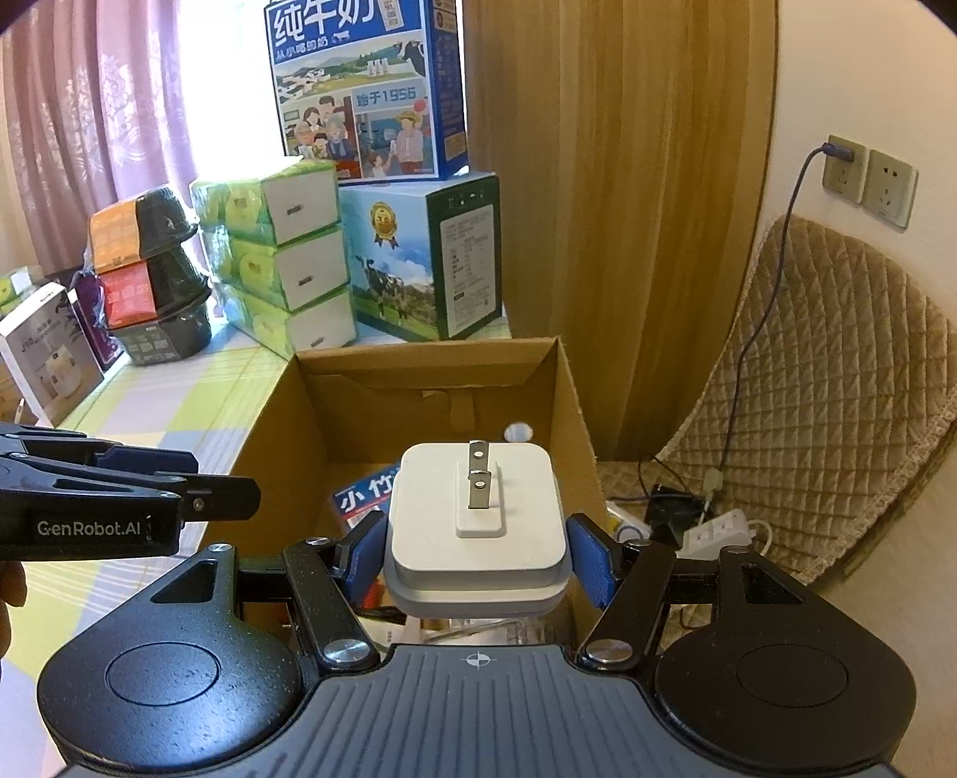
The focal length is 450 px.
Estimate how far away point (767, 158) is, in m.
0.547
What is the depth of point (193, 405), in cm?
50.7
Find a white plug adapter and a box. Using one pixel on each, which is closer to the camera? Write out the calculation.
White plug adapter: at (460, 558), depth: about 11.9 cm
Box: at (366, 76), depth: about 39.3 cm
Depths: 11.9 < 39.3
Closer to the camera: white plug adapter
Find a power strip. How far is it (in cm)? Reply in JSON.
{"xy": [706, 538], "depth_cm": 59.5}
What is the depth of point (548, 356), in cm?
34.0
